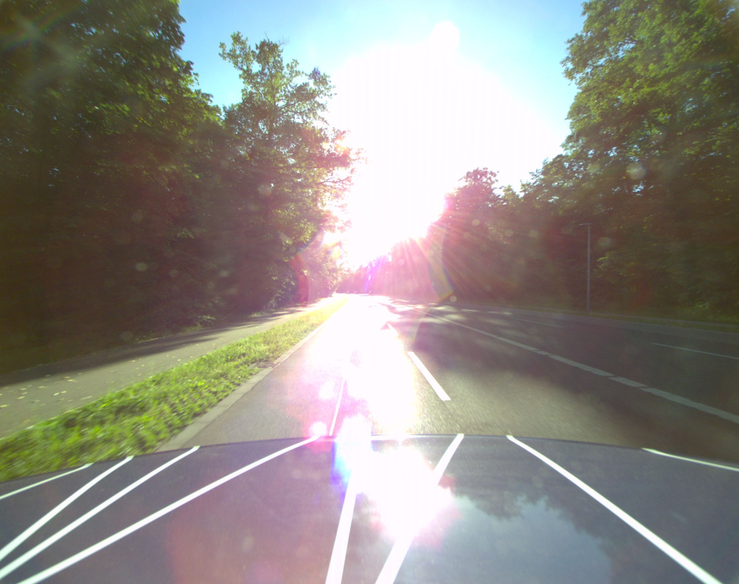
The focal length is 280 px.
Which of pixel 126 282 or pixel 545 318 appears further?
pixel 545 318

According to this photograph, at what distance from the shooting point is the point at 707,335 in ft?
27.7

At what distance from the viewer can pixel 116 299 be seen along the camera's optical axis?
9510 mm

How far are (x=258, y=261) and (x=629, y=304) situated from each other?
2242 cm

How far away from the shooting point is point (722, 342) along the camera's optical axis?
735 cm

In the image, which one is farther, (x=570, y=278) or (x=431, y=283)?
(x=431, y=283)

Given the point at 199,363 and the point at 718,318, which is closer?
the point at 199,363

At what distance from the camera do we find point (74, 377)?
5.68 m

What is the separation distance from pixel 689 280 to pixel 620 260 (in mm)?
2974

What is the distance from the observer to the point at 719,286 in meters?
13.4

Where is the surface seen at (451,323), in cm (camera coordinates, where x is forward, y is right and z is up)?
(1344, 387, -148)

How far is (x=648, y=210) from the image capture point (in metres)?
15.2

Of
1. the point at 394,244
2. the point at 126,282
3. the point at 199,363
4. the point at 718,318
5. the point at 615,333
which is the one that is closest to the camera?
the point at 199,363

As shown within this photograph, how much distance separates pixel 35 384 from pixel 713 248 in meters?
23.5

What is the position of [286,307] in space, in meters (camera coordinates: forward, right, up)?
(26.74, -7.94, -1.49)

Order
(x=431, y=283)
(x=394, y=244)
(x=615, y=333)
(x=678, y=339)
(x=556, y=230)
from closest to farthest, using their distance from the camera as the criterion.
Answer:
(x=678, y=339) → (x=615, y=333) → (x=556, y=230) → (x=431, y=283) → (x=394, y=244)

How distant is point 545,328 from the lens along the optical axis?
10610mm

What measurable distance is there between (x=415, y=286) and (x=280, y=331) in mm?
65767

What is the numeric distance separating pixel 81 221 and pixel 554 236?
42946mm

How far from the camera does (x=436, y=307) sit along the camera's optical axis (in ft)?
77.9

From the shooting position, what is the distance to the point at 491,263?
131ft

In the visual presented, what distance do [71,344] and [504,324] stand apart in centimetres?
1527

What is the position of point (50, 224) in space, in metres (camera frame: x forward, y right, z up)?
(6.88, -7.93, 1.68)
